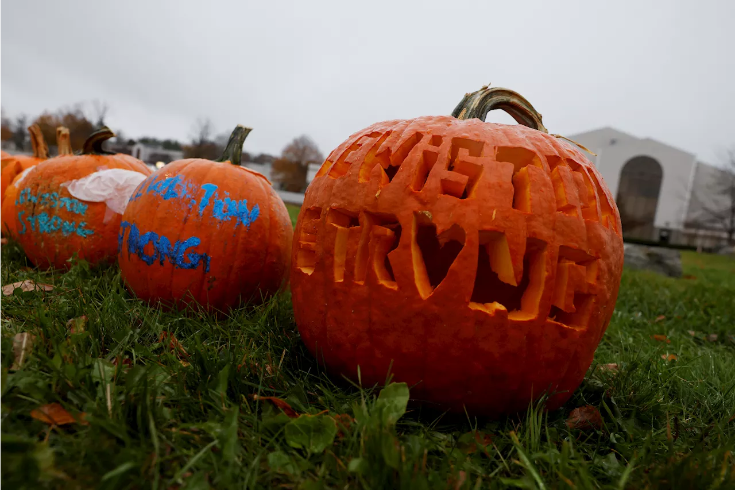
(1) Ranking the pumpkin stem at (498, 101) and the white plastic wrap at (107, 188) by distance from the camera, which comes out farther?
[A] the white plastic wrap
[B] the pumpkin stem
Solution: A
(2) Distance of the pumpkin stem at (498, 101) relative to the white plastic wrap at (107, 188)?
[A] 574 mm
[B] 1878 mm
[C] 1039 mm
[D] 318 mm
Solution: A
